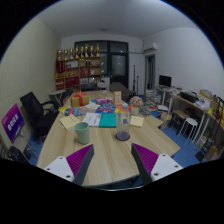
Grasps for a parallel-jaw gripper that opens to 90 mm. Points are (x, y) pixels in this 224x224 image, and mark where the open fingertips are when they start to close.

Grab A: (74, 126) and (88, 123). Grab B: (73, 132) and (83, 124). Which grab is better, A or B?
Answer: B

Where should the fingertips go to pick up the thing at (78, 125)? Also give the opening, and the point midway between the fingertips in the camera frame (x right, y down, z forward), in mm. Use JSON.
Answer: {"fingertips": [[74, 131], [90, 128]], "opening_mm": 90, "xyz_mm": [-166, 102, 454]}

